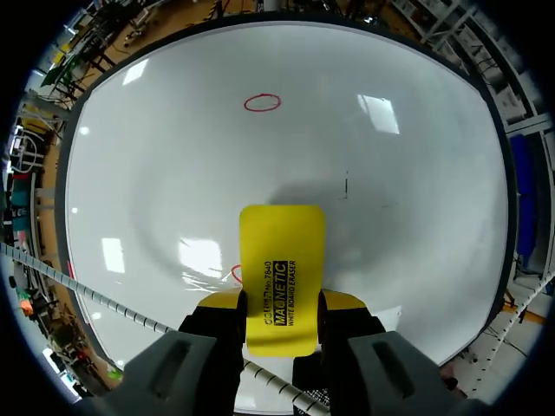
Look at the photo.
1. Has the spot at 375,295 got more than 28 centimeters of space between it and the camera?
No.
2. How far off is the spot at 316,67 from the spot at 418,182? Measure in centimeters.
16.2 centimeters.
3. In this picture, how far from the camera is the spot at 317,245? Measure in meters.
0.093 meters.
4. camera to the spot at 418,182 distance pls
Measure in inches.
5.9 inches.
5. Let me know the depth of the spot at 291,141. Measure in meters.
0.148 meters.
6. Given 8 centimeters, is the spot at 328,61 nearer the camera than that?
No.
